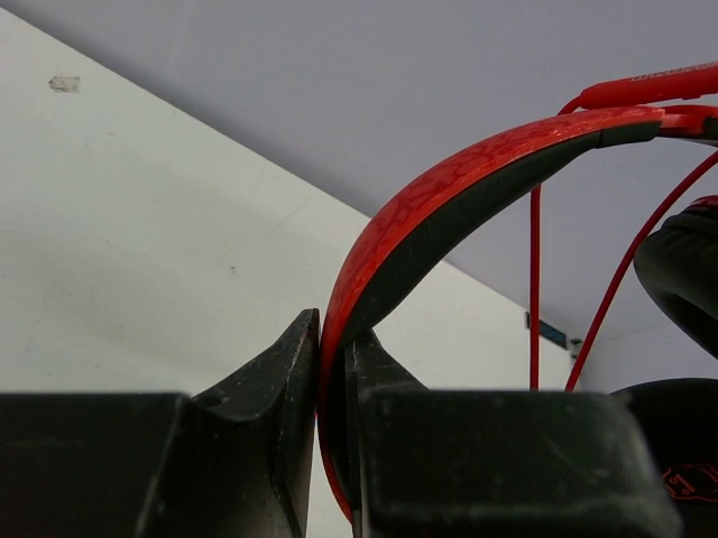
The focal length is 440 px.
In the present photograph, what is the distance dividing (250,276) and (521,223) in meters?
0.359

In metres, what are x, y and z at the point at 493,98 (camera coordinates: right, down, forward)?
(0.146, -0.179, 0.448)

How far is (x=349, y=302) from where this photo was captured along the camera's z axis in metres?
0.106

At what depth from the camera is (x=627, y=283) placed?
64.4cm

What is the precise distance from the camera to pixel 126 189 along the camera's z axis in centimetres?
45.8

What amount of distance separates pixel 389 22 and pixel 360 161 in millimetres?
176

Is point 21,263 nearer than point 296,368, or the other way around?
point 296,368

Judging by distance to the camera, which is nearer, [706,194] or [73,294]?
[73,294]

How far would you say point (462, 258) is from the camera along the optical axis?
26.35 inches

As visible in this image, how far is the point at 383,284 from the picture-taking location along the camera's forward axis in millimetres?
108

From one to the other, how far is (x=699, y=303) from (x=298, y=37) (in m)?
0.422

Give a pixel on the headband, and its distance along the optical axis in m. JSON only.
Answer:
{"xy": [471, 181], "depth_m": 0.104}

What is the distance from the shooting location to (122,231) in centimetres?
44.0

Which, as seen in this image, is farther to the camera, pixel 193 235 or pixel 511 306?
pixel 511 306

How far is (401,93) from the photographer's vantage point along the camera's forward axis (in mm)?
464

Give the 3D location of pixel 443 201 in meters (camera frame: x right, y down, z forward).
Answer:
(0.022, -0.017, 0.104)

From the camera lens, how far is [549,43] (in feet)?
1.294

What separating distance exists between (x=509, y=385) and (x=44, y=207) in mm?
615
